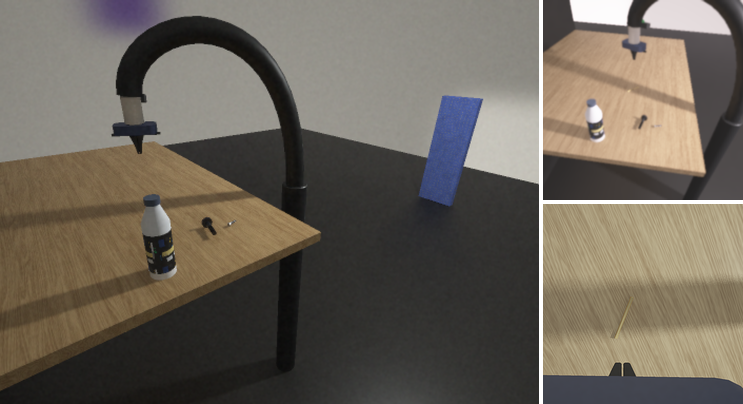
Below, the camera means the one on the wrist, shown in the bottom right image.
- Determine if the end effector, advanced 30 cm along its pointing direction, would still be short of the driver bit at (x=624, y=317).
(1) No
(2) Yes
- (1) No
